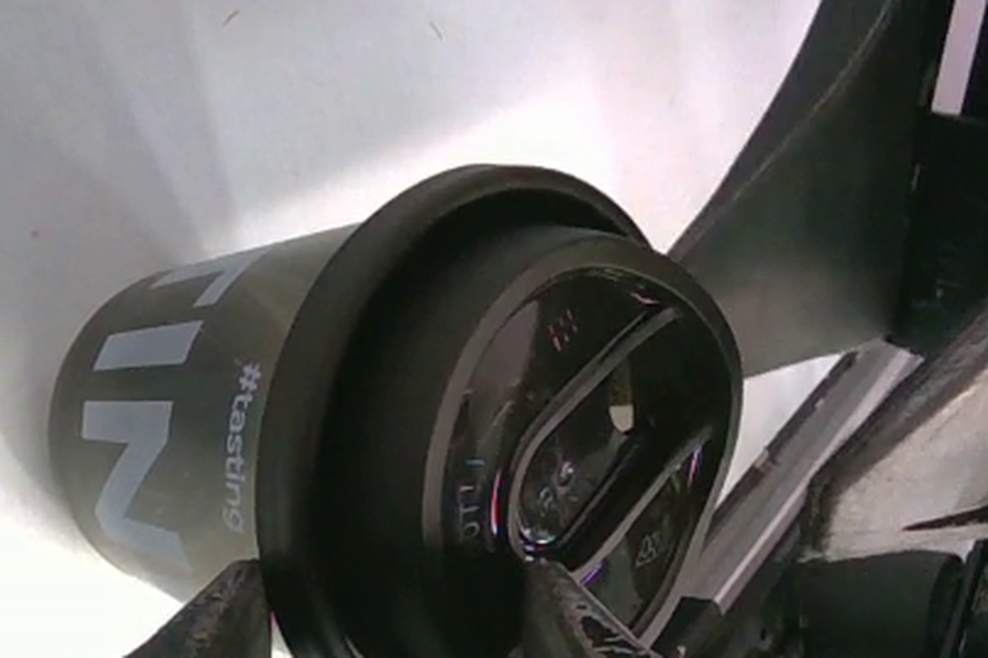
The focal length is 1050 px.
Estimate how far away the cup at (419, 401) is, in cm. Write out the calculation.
True span ≈ 7.7 cm
Edges: (277, 622), (565, 176)
Span in pixels = √((565 − 277)² + (622 − 176)²) = 531 px
Depth = focal length × true span ÷ span in pixels = 1050 × 7.7 ÷ 531 = 15.2 cm
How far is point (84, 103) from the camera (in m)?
0.209
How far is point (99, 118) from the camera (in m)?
0.212
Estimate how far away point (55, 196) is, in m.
0.206
